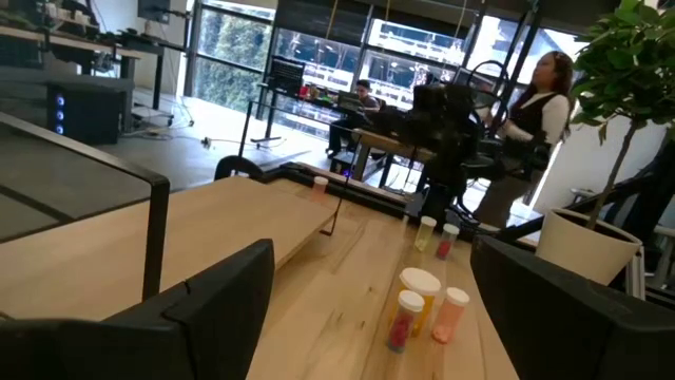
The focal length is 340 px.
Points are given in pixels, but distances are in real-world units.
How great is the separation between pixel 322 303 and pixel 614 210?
1.993 ft

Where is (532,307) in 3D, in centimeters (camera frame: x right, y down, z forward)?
(4.3, 2.6, 7.7)

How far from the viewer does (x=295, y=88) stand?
346.4 cm

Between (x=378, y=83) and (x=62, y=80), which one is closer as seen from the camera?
(x=62, y=80)

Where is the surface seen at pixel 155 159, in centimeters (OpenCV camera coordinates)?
(-156.3, -28.5, 286.7)

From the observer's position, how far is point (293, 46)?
3.73m

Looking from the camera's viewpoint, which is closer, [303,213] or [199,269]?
[199,269]

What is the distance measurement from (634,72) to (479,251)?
55.2 centimetres

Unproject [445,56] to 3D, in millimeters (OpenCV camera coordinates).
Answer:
(1071, -1401, 3474)

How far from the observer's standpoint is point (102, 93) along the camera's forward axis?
2948mm

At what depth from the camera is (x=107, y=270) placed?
298 millimetres

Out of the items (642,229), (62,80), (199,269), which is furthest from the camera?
(62,80)

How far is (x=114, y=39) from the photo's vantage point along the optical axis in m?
3.06

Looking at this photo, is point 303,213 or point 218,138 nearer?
point 303,213

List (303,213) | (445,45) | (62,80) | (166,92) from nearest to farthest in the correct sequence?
1. (303,213)
2. (62,80)
3. (445,45)
4. (166,92)

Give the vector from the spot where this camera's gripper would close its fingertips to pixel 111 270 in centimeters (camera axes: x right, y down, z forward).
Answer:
(-21.3, 4.9, 19.0)

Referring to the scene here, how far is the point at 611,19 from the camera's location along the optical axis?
0.48m

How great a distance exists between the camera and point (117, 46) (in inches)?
116.84

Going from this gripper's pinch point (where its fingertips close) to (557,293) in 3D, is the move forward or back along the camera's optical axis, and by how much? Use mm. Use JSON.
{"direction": "back", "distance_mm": 41}

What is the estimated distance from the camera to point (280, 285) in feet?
1.38

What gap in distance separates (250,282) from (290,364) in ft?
0.85

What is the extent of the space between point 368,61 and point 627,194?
3.33 meters

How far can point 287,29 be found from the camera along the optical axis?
371.9cm

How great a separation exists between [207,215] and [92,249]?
0.461 feet

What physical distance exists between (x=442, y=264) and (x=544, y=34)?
10.945ft

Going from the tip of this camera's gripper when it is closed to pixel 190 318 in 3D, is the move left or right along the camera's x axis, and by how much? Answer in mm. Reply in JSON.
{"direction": "left", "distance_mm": 37}

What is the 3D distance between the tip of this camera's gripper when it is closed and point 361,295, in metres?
0.35
